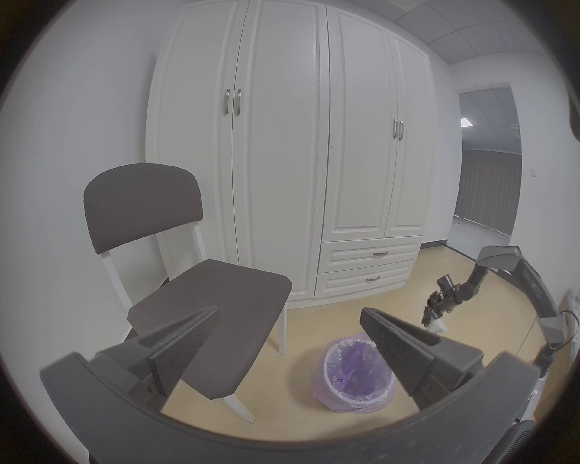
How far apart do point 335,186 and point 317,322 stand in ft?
2.40

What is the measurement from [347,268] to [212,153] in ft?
2.88

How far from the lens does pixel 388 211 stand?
0.78 meters

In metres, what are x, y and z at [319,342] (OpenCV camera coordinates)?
(0.152, 0.551, 0.681)

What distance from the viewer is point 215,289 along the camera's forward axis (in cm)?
41.4

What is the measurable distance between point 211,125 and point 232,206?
13.58 inches

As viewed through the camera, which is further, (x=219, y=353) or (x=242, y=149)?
(x=242, y=149)

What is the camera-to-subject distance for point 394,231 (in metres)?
0.83

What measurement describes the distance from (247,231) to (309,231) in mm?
281

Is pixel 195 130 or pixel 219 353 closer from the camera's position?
pixel 219 353

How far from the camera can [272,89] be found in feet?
1.61

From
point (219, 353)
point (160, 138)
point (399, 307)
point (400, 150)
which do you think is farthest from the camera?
point (399, 307)

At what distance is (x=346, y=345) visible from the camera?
45.0 cm

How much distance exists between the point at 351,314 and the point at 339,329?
5.75 inches

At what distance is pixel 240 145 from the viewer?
0.55 meters

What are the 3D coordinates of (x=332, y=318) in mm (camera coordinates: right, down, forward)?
(252, 503, 825)

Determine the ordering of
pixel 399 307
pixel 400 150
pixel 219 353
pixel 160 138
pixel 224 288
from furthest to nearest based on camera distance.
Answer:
pixel 399 307 > pixel 400 150 > pixel 160 138 > pixel 224 288 > pixel 219 353

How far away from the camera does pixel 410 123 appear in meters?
0.62

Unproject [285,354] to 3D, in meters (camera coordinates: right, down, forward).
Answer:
(-0.017, 0.570, 0.615)

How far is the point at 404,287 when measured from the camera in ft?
3.45

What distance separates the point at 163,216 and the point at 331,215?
2.186ft

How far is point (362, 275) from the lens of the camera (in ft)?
2.94

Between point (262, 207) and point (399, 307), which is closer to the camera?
point (262, 207)
